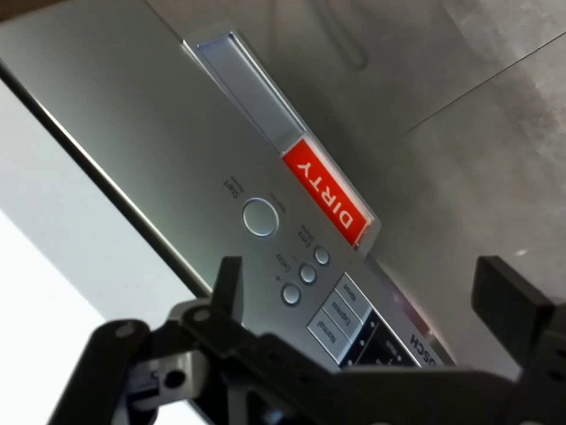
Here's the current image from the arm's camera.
Operator: To put the round Start button where the dark display is, should it go right or left in the photo?
Robot: right
Operator: To place the red DIRTY sign at the dark display, would a person move it down or up in the picture?
Robot: down
Operator: Given a 40 millimeters finger opening, is the round Start button too wide? (Y/N)
Robot: N
Operator: Vertical direction only, in the image: which way is the round Start button from the dark display, up or down?
Robot: up
